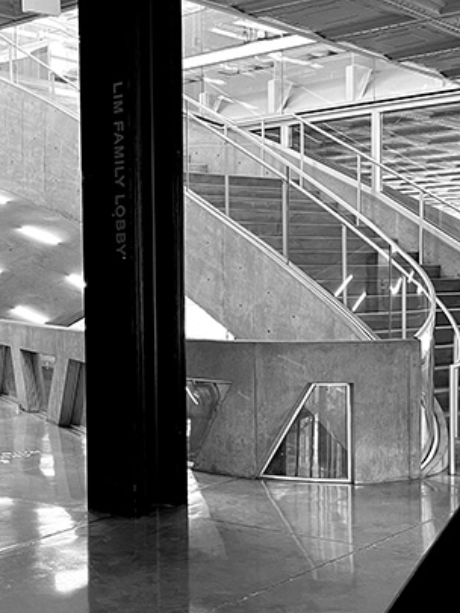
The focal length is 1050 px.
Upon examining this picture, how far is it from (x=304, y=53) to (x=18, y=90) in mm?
4665

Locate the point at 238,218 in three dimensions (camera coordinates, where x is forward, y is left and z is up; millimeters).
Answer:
(12057, -91, 998)

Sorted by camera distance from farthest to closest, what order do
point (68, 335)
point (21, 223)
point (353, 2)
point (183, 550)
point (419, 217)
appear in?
point (21, 223), point (419, 217), point (68, 335), point (353, 2), point (183, 550)

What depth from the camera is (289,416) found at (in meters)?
8.14

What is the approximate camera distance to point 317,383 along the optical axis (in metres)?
8.06

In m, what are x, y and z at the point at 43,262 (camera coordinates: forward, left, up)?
(27.83, 4.97, 1.17)

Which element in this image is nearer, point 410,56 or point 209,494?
point 209,494

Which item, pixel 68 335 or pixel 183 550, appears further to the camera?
pixel 68 335

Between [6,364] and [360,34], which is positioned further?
[6,364]

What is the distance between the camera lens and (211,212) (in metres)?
12.3

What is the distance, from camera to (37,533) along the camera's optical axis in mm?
6560

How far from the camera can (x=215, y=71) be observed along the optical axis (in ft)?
60.5

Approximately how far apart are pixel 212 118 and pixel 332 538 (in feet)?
23.4

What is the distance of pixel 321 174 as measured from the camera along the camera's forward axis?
478 inches

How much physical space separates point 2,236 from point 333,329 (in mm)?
15823

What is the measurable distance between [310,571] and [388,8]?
18.9 feet

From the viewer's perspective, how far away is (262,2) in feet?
30.5

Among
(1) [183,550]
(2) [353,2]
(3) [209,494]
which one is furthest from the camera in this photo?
(2) [353,2]

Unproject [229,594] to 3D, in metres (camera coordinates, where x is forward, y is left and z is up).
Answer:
(5.24, 0.00, -1.44)

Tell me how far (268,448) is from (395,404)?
3.39ft

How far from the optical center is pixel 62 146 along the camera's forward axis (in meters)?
15.1

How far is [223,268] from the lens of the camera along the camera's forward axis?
12.3m

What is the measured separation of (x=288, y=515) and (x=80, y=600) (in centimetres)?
221
